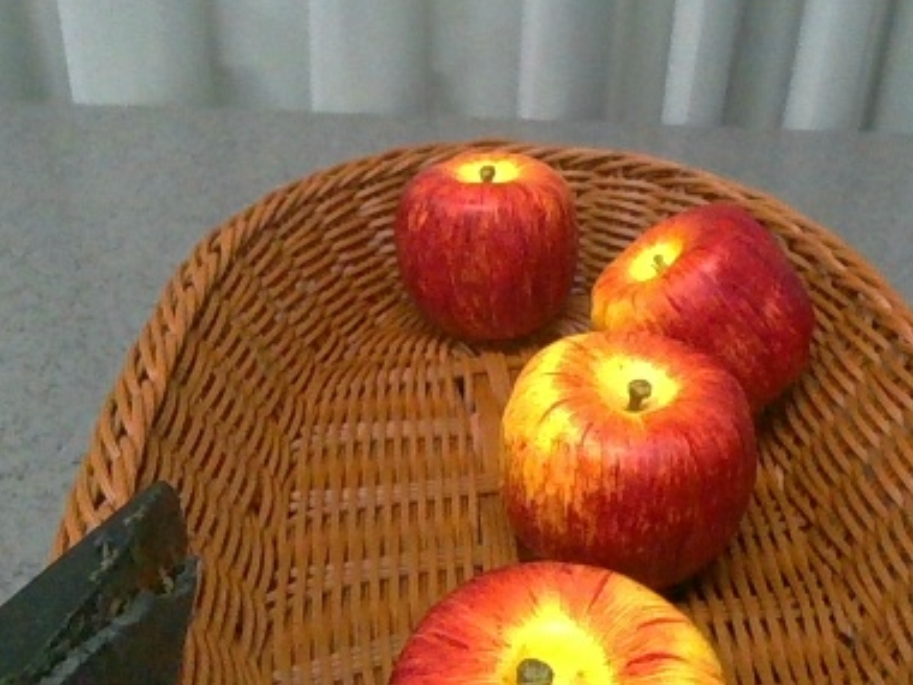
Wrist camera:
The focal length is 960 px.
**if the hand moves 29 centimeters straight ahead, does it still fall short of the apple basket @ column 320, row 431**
no

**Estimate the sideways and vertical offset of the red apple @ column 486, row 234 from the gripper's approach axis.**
left: 0.7 centimeters and down: 8.3 centimeters

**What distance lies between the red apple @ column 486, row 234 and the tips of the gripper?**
24.2 centimeters

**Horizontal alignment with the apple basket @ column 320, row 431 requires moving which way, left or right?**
left

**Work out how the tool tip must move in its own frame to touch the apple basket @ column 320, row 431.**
left: 6.5 centimeters, down: 14.1 centimeters and forward: 18.9 centimeters

